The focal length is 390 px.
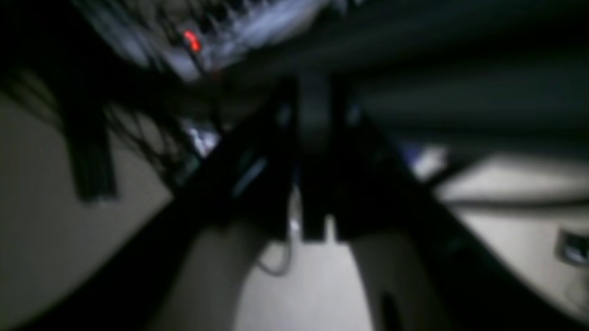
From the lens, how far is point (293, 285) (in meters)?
0.98

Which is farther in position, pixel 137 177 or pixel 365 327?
pixel 365 327

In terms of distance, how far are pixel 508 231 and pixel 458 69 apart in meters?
1.32

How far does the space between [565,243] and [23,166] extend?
1.58m

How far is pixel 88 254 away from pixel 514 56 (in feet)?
2.90

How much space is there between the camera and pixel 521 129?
0.12 meters

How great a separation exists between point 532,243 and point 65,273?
52.60 inches

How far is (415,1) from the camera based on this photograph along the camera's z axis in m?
0.12

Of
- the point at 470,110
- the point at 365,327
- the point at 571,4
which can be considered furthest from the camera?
the point at 365,327

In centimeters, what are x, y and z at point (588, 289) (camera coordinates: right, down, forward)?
(107.9, 45.3, 141.7)

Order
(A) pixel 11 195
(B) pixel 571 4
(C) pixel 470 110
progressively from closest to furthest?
(B) pixel 571 4
(C) pixel 470 110
(A) pixel 11 195

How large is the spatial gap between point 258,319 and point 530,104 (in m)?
0.94

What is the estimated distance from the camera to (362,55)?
14.0cm

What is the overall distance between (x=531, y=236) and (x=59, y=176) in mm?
1354

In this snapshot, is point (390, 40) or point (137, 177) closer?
point (390, 40)

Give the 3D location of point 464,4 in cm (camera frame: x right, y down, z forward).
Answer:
(4.8, -4.5, 10.6)

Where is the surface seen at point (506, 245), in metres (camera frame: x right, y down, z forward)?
(0.685, 0.256, 1.256)

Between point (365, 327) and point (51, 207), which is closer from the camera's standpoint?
point (51, 207)

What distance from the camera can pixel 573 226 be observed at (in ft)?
4.43

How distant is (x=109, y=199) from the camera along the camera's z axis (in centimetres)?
82.1

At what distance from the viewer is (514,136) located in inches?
4.76

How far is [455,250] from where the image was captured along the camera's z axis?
61mm

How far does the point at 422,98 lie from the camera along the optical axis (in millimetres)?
134
